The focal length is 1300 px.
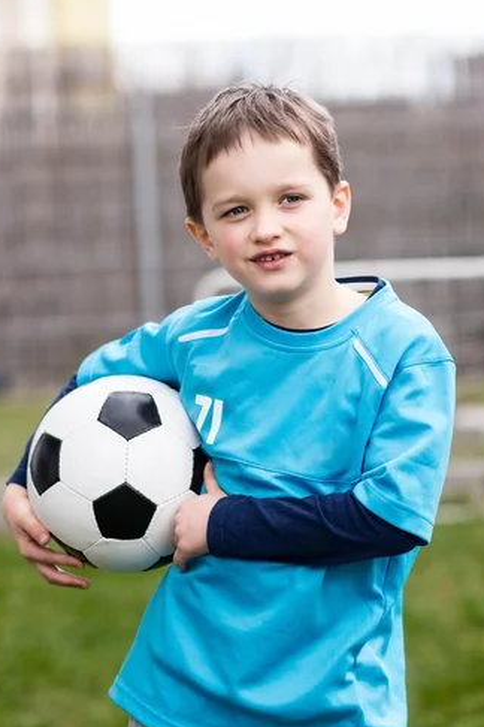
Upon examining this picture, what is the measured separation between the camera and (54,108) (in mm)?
8432

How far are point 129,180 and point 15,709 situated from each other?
473cm

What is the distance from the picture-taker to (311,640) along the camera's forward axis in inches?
75.2

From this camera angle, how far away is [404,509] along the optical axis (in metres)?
1.82

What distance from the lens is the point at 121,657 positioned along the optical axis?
14.6 ft

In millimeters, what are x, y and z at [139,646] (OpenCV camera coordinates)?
(-163, 450, 2057)

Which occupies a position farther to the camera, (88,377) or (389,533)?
(88,377)

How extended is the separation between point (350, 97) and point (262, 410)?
6405mm

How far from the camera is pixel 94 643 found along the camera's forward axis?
15.1ft

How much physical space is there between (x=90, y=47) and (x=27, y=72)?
45 cm

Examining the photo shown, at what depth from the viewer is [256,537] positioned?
6.15ft

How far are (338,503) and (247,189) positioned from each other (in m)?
0.47

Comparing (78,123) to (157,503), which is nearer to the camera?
(157,503)

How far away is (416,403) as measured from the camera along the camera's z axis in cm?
185

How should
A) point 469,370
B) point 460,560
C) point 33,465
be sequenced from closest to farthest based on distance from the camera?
1. point 33,465
2. point 460,560
3. point 469,370

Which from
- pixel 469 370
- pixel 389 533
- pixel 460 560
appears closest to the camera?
pixel 389 533

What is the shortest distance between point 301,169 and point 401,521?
0.53 metres

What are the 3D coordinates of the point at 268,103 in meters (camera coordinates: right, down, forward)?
(0.04, -0.38, 1.92)

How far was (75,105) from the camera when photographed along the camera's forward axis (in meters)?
8.40

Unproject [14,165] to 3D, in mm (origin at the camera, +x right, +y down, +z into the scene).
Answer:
(-1466, -1273, 8403)

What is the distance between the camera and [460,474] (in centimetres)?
658

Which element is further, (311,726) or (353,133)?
(353,133)

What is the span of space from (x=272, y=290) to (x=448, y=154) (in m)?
6.56
